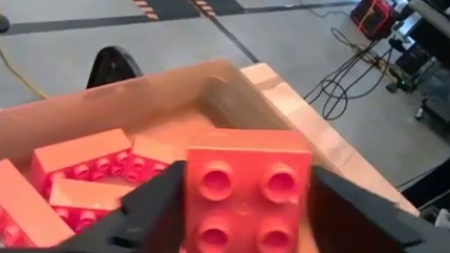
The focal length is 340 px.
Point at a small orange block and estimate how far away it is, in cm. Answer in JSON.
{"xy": [153, 153], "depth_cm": 25.3}
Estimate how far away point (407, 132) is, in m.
2.588
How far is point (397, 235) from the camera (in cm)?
6.3
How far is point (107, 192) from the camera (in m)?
0.214
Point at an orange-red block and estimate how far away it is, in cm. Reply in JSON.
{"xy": [87, 157], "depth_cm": 22.2}
